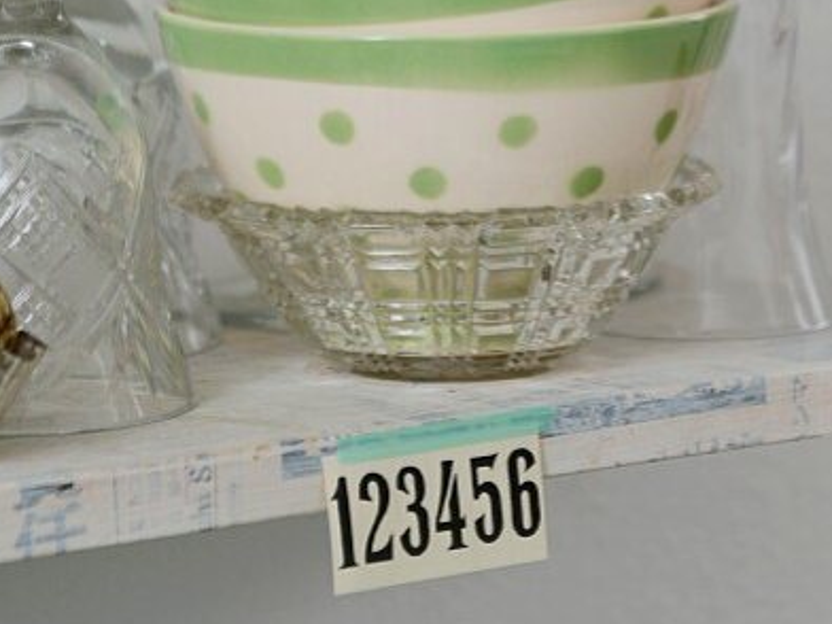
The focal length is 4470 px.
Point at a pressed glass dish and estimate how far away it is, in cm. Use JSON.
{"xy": [446, 274], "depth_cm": 96.4}
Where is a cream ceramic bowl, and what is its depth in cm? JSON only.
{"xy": [444, 109], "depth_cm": 95.1}
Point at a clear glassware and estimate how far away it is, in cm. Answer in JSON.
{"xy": [756, 79], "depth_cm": 105.4}
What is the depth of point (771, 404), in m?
0.979
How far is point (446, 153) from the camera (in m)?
0.955
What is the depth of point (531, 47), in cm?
95.0
